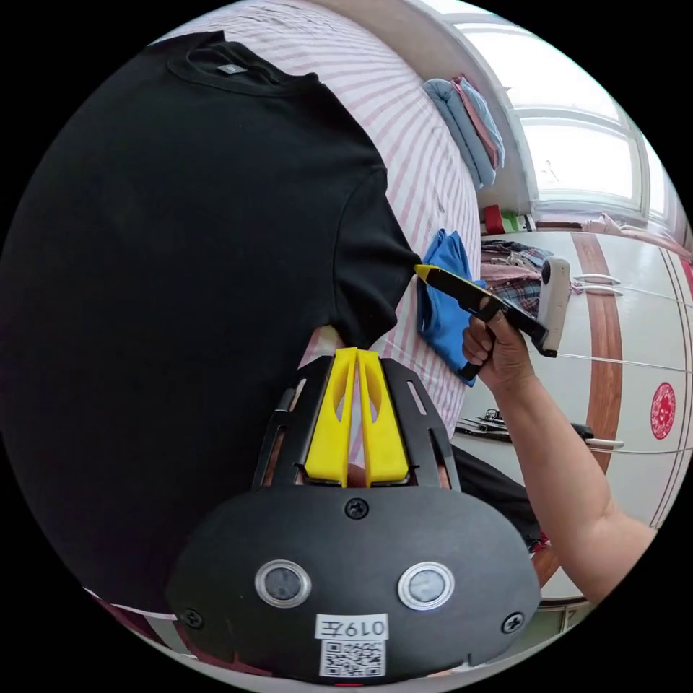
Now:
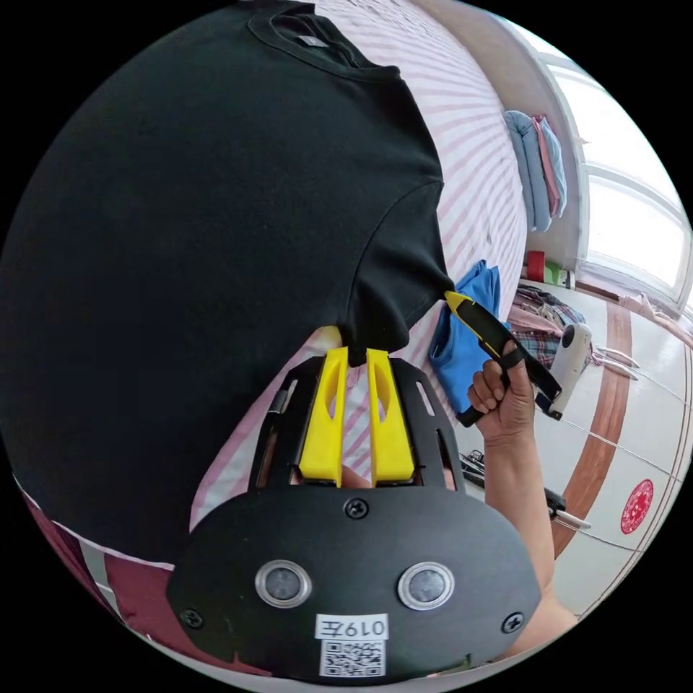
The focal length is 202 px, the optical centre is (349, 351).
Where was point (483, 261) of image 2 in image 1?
[442, 230]
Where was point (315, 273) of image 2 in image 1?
[297, 282]
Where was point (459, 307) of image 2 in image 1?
[428, 277]
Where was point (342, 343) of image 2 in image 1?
[341, 340]
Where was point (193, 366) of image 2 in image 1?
[209, 398]
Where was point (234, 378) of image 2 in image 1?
[251, 399]
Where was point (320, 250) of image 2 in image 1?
[296, 260]
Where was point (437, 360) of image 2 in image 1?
[428, 332]
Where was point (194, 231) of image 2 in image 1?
[177, 271]
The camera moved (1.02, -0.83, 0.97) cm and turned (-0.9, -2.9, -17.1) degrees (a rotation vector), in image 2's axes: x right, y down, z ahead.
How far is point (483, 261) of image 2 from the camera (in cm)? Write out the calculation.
In image 1: (442, 230)
Lens distortion: too large to triangulate
Estimated depth ≈ 31.9 cm
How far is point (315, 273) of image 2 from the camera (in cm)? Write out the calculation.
In image 1: (297, 282)
Lens distortion: small
Corrected for the turn = (297, 282) rotated by (0.9, 2.9, 17.1) degrees = (330, 268)
Disparity in x = 330 - 315 = 15 px
Pixels from centre = 330 - 349 = -19 px
Depth = (focal length × move right - pixels from centre × move ahead) / disparity = (202 × 1.02 - (-19) × 0.97) / 15 = (206.04 - (-18.43)) / 15 = 224.47 / 15 = 15.0 cm
